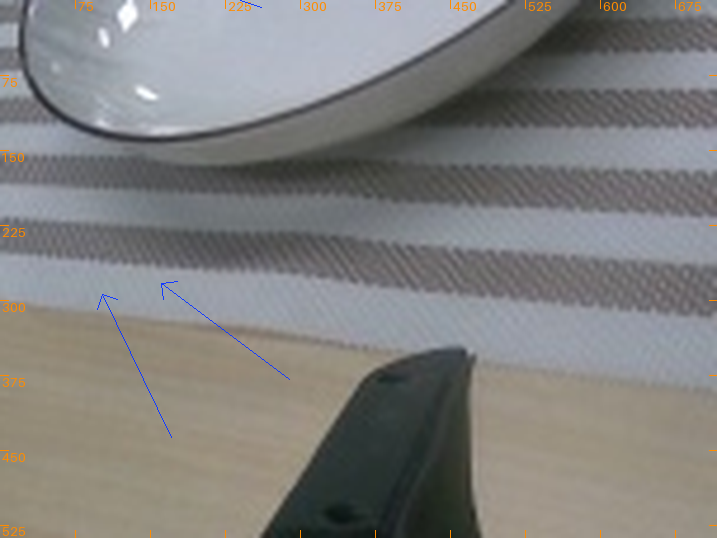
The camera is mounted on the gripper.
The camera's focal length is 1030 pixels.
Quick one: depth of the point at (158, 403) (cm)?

23.5

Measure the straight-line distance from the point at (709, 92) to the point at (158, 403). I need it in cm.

13.6

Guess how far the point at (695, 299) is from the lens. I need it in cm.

17.9

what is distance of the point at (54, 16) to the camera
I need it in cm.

30.3

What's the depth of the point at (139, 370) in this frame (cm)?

24.4

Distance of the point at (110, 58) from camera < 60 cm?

yes

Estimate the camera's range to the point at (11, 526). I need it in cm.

23.4

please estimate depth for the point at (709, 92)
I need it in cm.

20.9

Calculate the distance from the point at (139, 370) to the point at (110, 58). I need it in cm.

10.1

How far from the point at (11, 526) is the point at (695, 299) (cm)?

15.2

